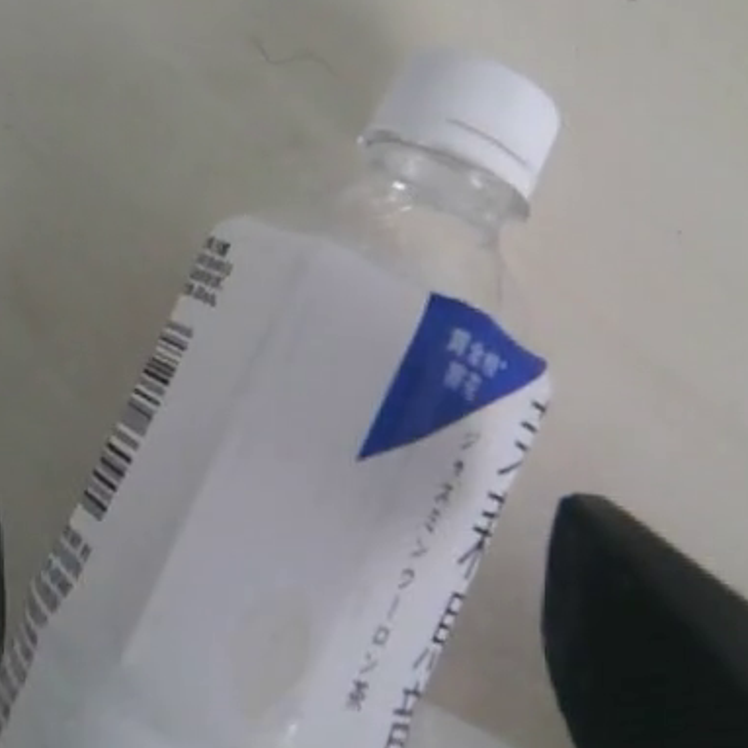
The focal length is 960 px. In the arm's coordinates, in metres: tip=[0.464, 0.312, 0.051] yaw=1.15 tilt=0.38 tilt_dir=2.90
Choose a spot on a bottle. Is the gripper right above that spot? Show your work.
Bottle: at (247, 596)
Going straight down, the gripper lands at: (289, 538)
Offset right in the image ≈ -0.005 m
Offset up in the image ≈ -0.008 m
Image right, in the arm's axes = (cos(yaw), sin(yaw)) = (cos(1.15), sin(1.15)) = (0.408, 0.913)
Image up, in the arm's axes = (-sin(yaw), cos(yaw)) = (-0.913, 0.408)
Move = offset right × image right + offset up × image up = -0.005 × (0.408, 0.913) + (-0.008) × (-0.913, 0.408) = (0.005, -0.008) m
New position = tip + move = (0.464, 0.312) + (0.005, -0.008) = (0.469, 0.304) m
Length of the move = √(0.005² + (-0.008)²) = 0.009 m
Lined up (within 0.02 m)? 0.009 < 0.02, so yes
